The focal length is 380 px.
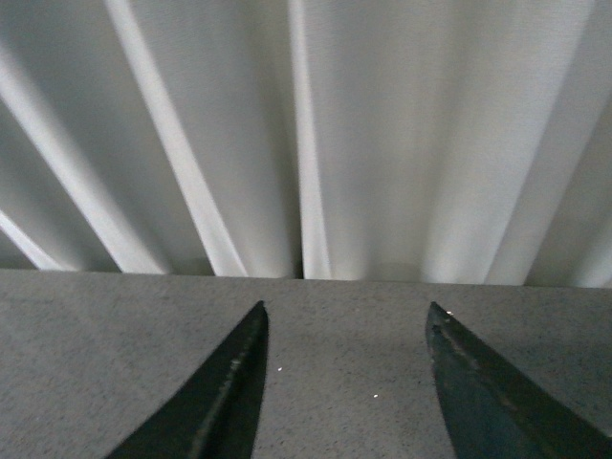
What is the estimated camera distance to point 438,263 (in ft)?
1.59

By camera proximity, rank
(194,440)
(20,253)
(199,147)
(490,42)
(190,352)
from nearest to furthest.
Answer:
1. (194,440)
2. (490,42)
3. (199,147)
4. (190,352)
5. (20,253)

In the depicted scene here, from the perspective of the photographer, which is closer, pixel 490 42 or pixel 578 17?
pixel 578 17

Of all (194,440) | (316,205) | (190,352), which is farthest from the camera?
(190,352)

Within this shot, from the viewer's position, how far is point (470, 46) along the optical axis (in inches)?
11.90

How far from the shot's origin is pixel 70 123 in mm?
380

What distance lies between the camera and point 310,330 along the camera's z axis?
461mm

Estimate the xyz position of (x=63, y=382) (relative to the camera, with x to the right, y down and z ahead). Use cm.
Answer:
(-27.7, 16.9, 43.4)

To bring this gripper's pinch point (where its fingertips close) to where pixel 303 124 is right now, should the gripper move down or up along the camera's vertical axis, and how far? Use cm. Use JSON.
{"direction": "up", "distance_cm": 11.8}

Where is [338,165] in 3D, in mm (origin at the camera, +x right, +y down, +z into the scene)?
(32, -67, 368)

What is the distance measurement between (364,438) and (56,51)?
458 mm

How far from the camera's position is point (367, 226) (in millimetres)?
450

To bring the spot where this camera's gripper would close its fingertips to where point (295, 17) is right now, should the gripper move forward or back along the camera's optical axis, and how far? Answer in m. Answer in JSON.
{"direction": "forward", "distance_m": 0.161}

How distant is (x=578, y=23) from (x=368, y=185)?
8.33 inches

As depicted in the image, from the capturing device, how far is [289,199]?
45.6cm

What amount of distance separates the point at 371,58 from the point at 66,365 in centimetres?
47.4

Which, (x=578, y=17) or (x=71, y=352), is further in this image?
(x=71, y=352)

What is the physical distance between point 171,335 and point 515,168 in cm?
42.2

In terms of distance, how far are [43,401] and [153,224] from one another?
0.766 feet

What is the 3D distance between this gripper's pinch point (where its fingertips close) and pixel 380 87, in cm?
27.8

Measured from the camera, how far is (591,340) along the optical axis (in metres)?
0.41

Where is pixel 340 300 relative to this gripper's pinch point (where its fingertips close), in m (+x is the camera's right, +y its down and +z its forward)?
(0.037, 0.062, 0.388)

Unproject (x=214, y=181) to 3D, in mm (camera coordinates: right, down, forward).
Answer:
(-92, -55, 389)

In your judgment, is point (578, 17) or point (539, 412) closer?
point (539, 412)

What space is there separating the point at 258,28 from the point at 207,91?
6.8cm

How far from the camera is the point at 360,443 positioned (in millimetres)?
361

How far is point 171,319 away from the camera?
0.49m
